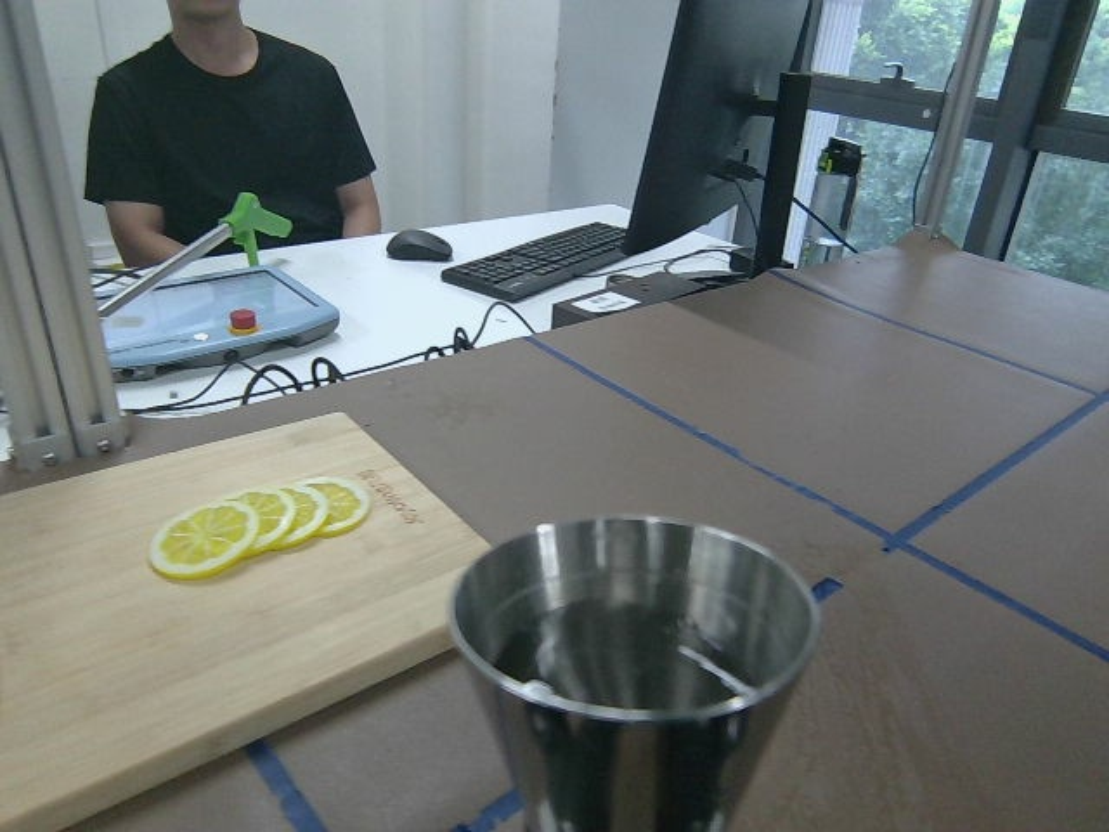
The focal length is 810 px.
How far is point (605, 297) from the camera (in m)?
1.03
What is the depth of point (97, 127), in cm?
141.9
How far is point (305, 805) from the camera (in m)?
0.33
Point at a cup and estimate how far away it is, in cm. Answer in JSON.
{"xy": [636, 649], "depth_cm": 14.0}
